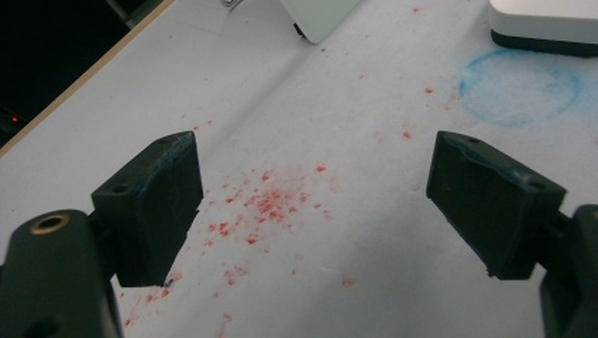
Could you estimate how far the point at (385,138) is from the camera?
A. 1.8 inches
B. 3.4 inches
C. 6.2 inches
C.
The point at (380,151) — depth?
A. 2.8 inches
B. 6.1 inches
B.
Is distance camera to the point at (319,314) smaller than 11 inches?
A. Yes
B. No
A.
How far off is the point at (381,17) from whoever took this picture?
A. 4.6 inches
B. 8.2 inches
B.
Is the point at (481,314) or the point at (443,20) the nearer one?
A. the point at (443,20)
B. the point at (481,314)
B.
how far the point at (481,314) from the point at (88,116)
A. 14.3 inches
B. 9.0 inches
A.
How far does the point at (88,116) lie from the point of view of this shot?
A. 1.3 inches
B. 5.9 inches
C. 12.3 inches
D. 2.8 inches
C.
